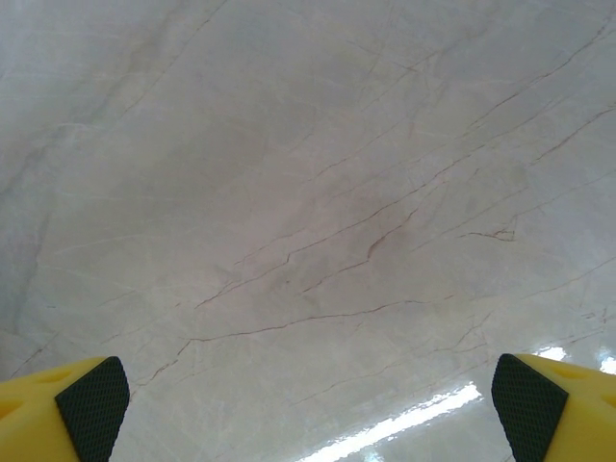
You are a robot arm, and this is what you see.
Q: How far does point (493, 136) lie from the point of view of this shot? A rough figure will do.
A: 6 in
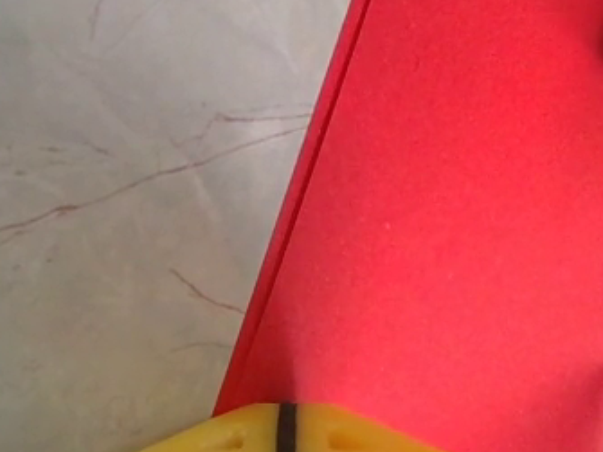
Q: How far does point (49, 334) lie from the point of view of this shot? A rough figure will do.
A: 3 in
